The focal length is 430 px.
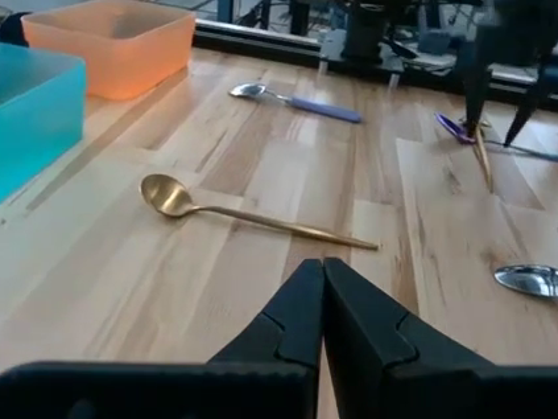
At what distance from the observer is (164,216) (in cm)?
31.0

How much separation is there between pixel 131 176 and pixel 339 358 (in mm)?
299

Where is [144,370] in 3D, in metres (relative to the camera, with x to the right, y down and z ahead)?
(-0.011, 0.013, 0.035)

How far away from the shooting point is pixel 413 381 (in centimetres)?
5.1

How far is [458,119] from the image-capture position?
54.9cm

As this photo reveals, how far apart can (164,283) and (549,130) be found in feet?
1.79

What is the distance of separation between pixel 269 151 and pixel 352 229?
129 millimetres

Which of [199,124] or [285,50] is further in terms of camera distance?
[285,50]

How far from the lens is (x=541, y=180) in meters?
0.44

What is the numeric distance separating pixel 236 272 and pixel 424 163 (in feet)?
0.83

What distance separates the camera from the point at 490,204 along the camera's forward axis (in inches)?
15.03

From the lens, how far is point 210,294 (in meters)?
0.26

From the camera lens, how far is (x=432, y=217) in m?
0.35

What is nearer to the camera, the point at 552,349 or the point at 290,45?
the point at 552,349

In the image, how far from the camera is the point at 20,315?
0.23 m

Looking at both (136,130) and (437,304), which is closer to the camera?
(437,304)

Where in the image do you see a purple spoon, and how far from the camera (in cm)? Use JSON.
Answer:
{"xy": [455, 127], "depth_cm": 50.0}

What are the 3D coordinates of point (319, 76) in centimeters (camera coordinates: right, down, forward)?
(6.0, -19.5, 62.2)
